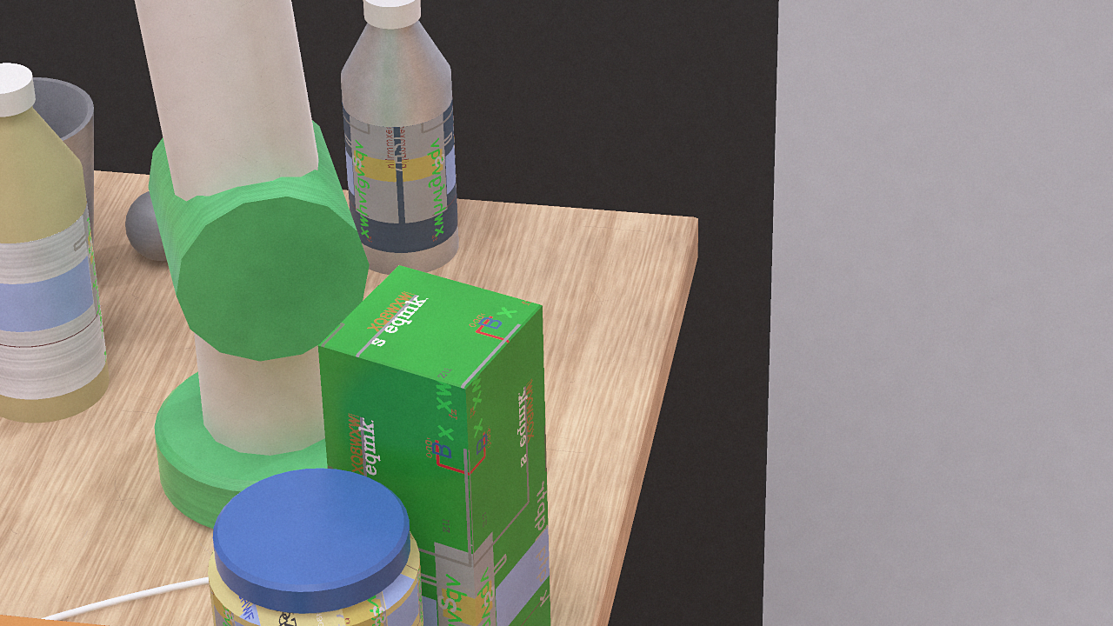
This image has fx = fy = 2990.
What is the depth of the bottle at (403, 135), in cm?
160.6
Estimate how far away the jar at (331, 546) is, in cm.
121.4
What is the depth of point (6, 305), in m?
1.494
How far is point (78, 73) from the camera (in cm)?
207.2
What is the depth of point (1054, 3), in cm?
369.0
